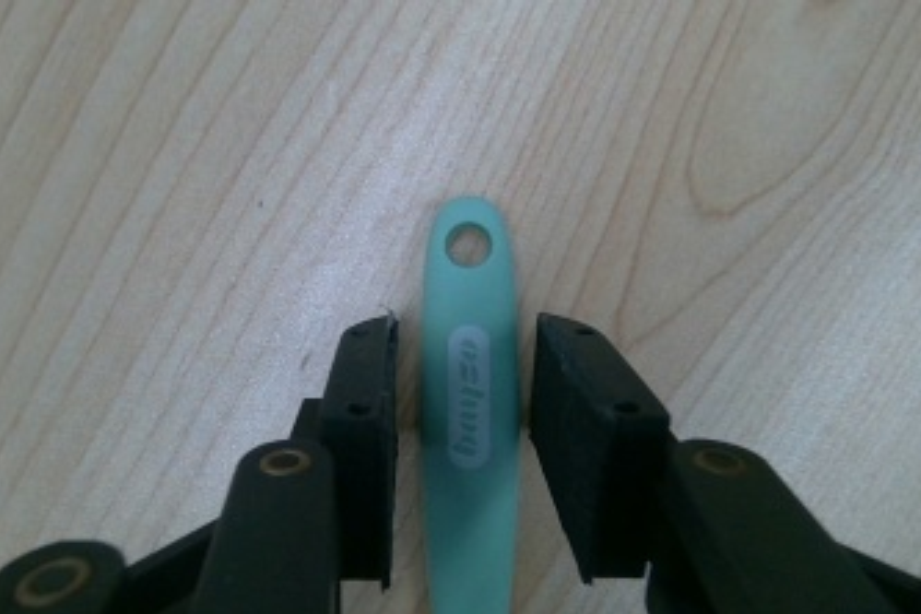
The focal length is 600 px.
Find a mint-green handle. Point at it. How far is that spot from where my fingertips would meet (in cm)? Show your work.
Where the fingertips would meet: pixel (455, 372), depth ≈ 11.4 cm
Mint-green handle: pixel (471, 305), depth ≈ 9.0 cm
Ahead = object depth − fingertip depth = 9.0 − 11.4 = -2.4 cm
Right of the fingertips ≈ 0.0 cm
Down from the fingertips ≈ -1.1 cm
Straight-line distance = √(ahead² + right² + down²) = √((-2.4)² + 0.0² + (-1.1)²) = 2.6 cm
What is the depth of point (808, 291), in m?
0.11
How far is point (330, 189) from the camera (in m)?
0.11
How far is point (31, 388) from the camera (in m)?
0.12
